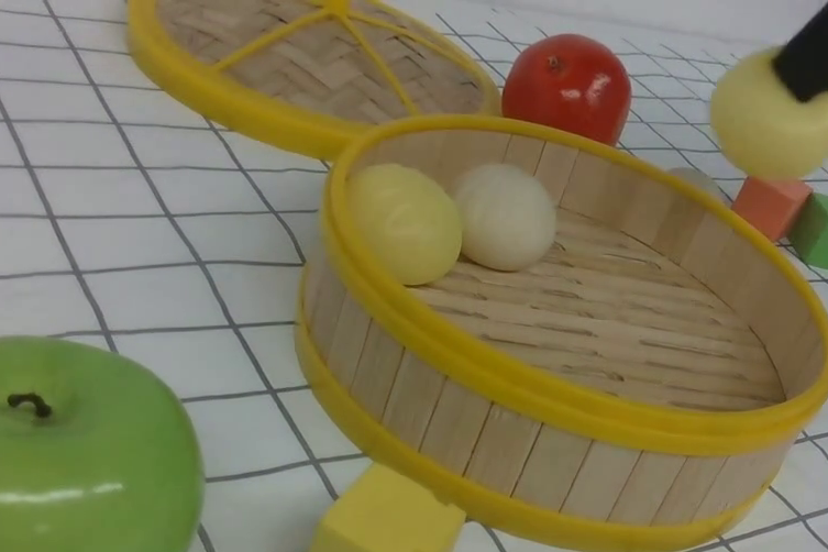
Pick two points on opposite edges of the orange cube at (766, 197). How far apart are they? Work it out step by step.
True size ≈ 3.8 cm
Edge pixels: (744, 184), (796, 216)
Size in the image = √((796 − 744)² + (216 − 184)²) = 61 px
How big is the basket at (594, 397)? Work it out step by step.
True size ≈ 18.4 cm
Edge pixels: (324, 231), (788, 446)
Size in the image = √((788 − 324)² + (446 − 231)²) = 511 px
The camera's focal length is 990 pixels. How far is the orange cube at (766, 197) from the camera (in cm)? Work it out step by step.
Depth = focal length × true size ÷ size in the image = 990 × 3.8 ÷ 61 = 61.7 cm
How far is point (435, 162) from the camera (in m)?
0.46
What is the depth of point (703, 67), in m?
0.89
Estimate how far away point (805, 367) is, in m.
0.42
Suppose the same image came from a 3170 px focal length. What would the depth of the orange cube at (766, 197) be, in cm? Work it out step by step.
Depth = focal length × true size ÷ size in the image = 3170 × 3.8 ÷ 61 = 197.5 cm
